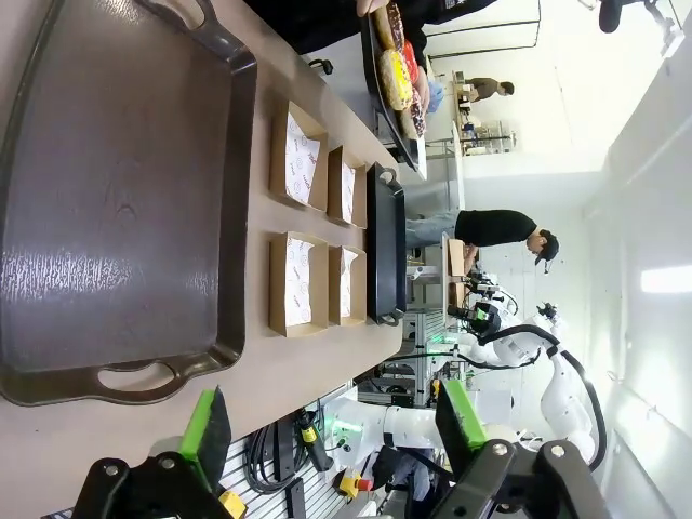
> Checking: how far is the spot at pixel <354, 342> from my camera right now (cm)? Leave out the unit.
80.9
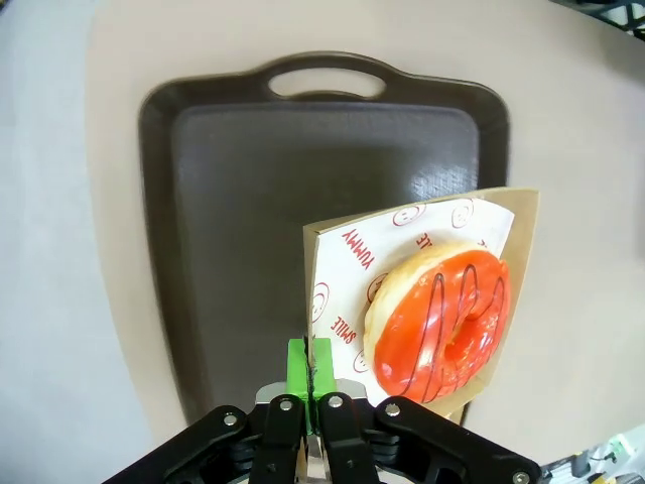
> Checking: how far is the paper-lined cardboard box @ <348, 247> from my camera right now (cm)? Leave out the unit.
13.9
